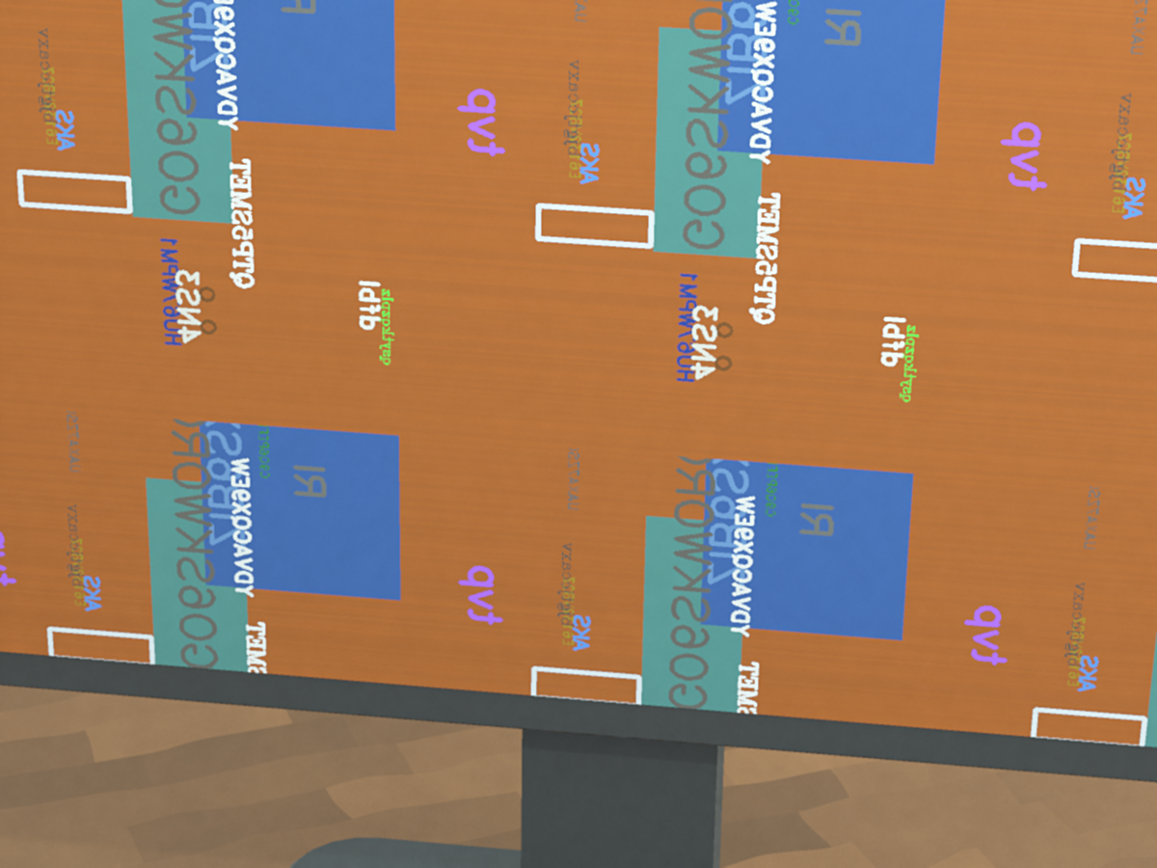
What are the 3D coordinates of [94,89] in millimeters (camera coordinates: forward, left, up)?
(829, 123, 88)

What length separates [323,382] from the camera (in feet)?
2.81

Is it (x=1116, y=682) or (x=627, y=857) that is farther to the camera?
(x=627, y=857)

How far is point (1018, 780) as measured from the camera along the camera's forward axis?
3.535 feet

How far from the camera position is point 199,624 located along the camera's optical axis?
89.5 cm

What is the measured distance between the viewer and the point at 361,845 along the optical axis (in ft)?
3.34

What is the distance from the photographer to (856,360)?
83.3 cm

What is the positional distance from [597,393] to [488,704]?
0.10m

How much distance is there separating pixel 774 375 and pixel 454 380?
0.08 metres

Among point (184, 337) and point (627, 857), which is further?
point (627, 857)

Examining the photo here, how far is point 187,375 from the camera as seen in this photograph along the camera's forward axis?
0.86m

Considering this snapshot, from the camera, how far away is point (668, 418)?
2.780 ft

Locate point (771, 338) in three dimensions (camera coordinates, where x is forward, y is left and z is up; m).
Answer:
(0.833, -0.050, 0.025)

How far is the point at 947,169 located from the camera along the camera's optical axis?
0.81 meters

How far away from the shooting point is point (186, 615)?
0.89 m

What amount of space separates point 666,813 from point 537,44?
9.13 inches

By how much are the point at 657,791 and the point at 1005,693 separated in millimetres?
105

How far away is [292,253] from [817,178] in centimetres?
13.8

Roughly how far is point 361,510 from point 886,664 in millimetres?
147

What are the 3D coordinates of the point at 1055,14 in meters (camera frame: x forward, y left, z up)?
(0.786, -0.115, 0.101)
